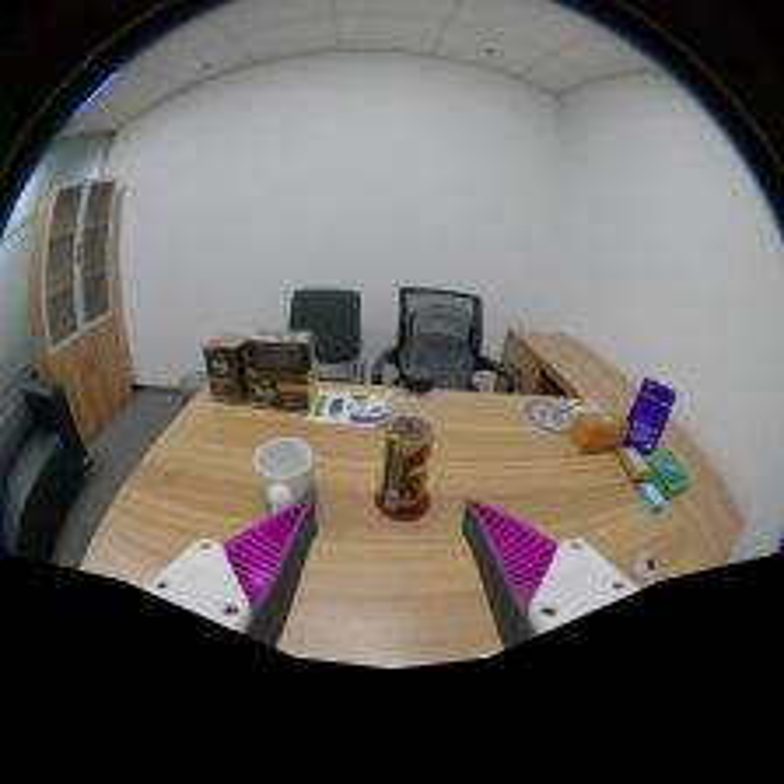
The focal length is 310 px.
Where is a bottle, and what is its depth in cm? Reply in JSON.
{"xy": [411, 411], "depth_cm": 36.0}
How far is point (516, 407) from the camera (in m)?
0.783
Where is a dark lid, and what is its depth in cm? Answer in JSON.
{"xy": [411, 376], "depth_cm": 35.9}
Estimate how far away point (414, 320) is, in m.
1.369
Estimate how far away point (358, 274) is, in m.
1.734
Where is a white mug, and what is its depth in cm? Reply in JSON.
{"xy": [278, 484], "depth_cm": 37.1}
